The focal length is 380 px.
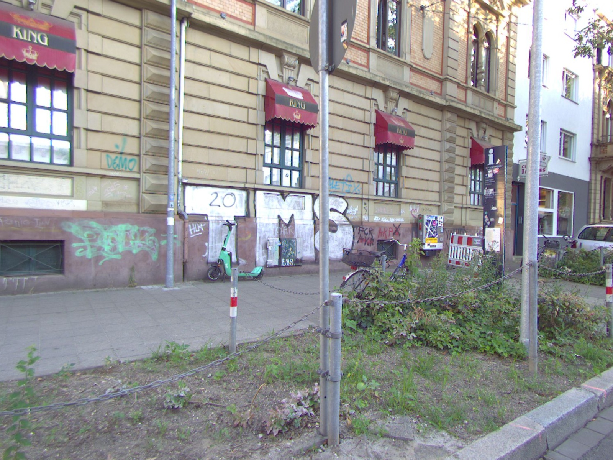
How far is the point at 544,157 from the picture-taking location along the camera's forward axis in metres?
14.6

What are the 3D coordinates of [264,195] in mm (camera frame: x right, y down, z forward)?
(-945, -762, 8649)

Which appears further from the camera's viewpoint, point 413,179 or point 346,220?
point 413,179

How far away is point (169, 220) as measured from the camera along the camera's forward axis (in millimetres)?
6932

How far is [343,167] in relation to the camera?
9.98 m

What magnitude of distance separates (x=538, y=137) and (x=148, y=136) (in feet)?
20.3

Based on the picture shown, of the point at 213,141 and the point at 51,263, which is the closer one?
the point at 51,263

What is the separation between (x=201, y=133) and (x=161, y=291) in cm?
326

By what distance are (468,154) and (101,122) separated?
37.5 feet

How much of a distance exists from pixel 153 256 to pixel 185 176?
5.31 feet

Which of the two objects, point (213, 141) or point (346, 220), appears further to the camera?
point (346, 220)

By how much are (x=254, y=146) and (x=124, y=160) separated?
268 cm

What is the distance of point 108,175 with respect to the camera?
22.5 ft

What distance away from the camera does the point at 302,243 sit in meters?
9.16

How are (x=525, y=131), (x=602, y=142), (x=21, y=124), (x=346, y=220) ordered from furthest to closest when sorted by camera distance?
(x=602, y=142), (x=346, y=220), (x=21, y=124), (x=525, y=131)

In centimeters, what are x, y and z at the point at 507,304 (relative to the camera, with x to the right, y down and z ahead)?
(323, 115, 600)

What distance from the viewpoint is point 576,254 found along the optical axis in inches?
442

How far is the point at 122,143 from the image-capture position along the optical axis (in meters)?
6.90

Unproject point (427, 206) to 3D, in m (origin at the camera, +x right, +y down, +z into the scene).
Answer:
(3.91, -0.72, 12.10)

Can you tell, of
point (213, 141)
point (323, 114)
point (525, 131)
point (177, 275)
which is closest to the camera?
point (323, 114)

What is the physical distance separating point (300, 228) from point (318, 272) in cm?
110

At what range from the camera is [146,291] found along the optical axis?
634 cm

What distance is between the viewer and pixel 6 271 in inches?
235
